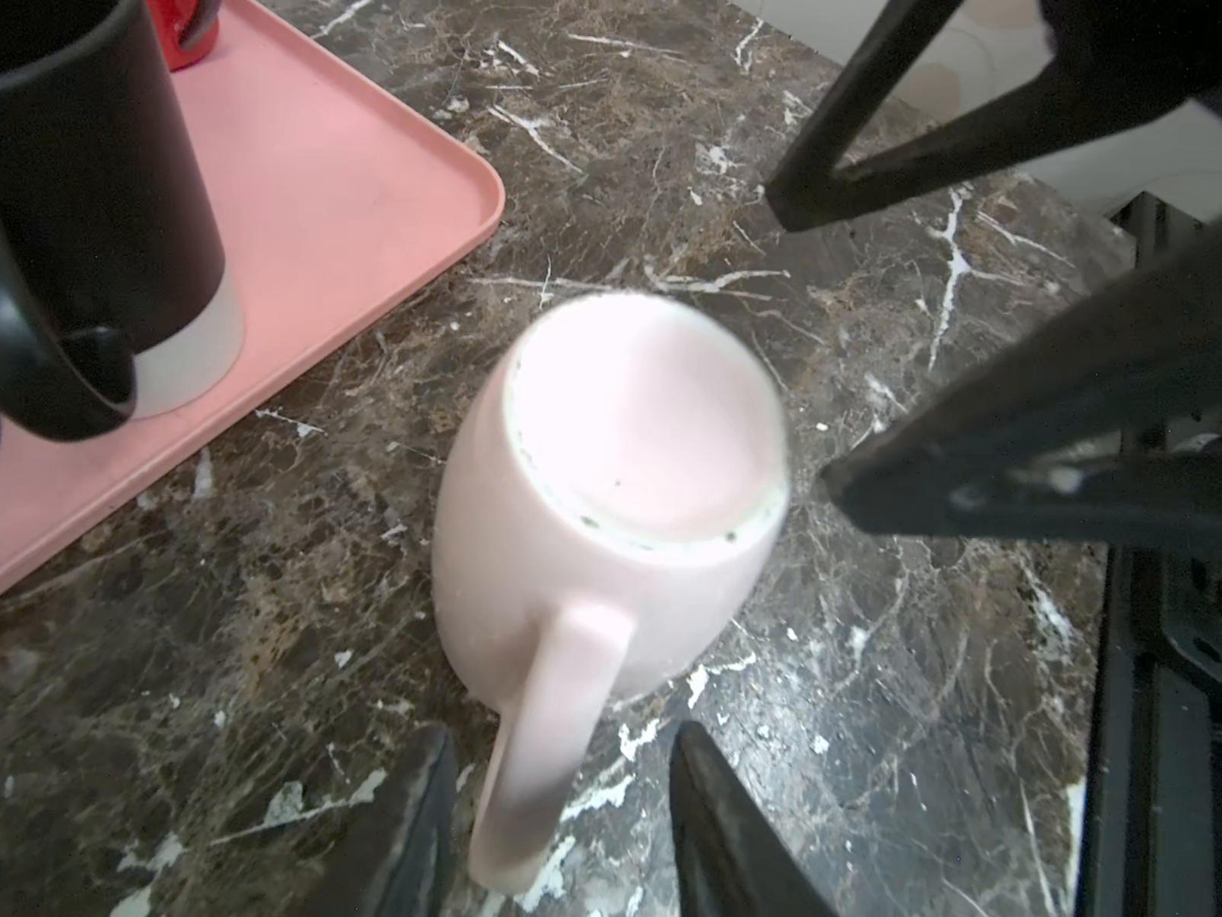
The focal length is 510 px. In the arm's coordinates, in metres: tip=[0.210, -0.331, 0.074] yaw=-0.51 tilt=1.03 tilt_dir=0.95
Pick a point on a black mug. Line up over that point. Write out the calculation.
Black mug: at (25, 208)
Going straight down, the gripper lands at: (556, 755)
Offset right in the picture ~ -0.115 m
Offset up in the picture ~ 0.093 m
Picture right, in the arm's axes = (cos(yaw), sin(yaw)) = (cos(-0.51), sin(-0.51)) = (0.873, -0.488)
Picture up, in the arm's axes = (-sin(yaw), cos(yaw)) = (0.488, 0.873)
Move = offset right * picture right + offset up * picture up = -0.115 * (0.873, -0.488) + 0.093 * (0.488, 0.873) = (-0.055, 0.137) m
New position = tip + move = (0.210, -0.331) + (-0.055, 0.137) = (0.155, -0.194) m
Distance to move = sqrt((-0.055)**2 + 0.137**2) = 0.148 m
Already lined up (within 0.02 m)? 0.148 >= 0.02, so no
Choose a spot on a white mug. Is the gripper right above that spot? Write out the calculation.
White mug: at (615, 491)
Going straight down, the gripper lands at: (556, 755)
Offset right in the picture ~ 0.003 m
Offset up in the picture ~ 0.031 m
Picture right, in the arm's axes = (cos(yaw), sin(yaw)) = (cos(-0.51), sin(-0.51)) = (0.873, -0.488)
Picture up, in the arm's axes = (-sin(yaw), cos(yaw)) = (0.488, 0.873)
Move = offset right * picture right + offset up * picture up = 0.003 * (0.873, -0.488) + 0.031 * (0.488, 0.873) = (0.018, 0.026) m
New position = tip + move = (0.210, -0.331) + (0.018, 0.026) = (0.228, -0.305) m
Distance to move = sqrt(0.018**2 + 0.026**2) = 0.032 m
Lined up (within 0.02 m)? 0.032 >= 0.02, so no
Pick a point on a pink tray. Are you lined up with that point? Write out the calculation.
Pink tray: at (356, 202)
Going straight down, the gripper lands at: (556, 755)
Offset right in the picture ~ -0.084 m
Offset up in the picture ~ 0.218 m
Picture right, in the arm's axes = (cos(yaw), sin(yaw)) = (cos(-0.51), sin(-0.51)) = (0.873, -0.488)
Picture up, in the arm's axes = (-sin(yaw), cos(yaw)) = (0.488, 0.873)
Move = offset right * picture right + offset up * picture up = -0.084 * (0.873, -0.488) + 0.218 * (0.488, 0.873) = (0.033, 0.231) m
New position = tip + move = (0.210, -0.331) + (0.033, 0.231) = (0.243, -0.100) m
Distance to move = sqrt(0.033**2 + 0.231**2) = 0.233 m
Lined up (within 0.02 m)? 0.233 >= 0.02, so no
